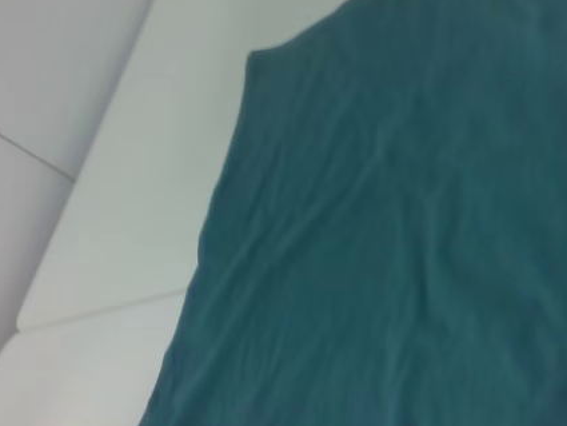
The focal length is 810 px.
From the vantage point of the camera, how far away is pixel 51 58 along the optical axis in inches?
41.91

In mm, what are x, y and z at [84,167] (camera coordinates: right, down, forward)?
(-253, -58, 1039)

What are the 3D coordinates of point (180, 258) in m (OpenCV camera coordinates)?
(-0.091, 0.040, 0.722)

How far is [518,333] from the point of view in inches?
16.09

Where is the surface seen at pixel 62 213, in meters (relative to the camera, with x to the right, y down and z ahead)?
(-0.273, 0.000, 1.008)

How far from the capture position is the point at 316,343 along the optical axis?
52.1 cm

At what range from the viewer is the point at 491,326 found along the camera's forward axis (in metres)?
0.423

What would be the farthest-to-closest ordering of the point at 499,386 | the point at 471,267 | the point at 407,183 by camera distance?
the point at 407,183 > the point at 471,267 > the point at 499,386

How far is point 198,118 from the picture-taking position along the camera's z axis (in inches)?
33.66

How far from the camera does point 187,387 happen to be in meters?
0.600

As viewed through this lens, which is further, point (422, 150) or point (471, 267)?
point (422, 150)

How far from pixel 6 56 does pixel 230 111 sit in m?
0.377

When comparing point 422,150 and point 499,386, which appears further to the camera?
point 422,150

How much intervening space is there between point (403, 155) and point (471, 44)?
0.301 feet

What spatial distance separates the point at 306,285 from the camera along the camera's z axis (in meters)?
0.561

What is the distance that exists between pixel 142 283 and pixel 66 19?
49.3 cm

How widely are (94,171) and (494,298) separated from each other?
67.7 cm

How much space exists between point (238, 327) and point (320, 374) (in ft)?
0.359

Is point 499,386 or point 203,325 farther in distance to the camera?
point 203,325

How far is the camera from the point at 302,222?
60.4cm

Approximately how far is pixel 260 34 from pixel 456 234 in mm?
437

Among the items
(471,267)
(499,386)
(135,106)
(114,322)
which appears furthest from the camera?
(135,106)

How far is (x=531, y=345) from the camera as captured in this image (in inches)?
15.73
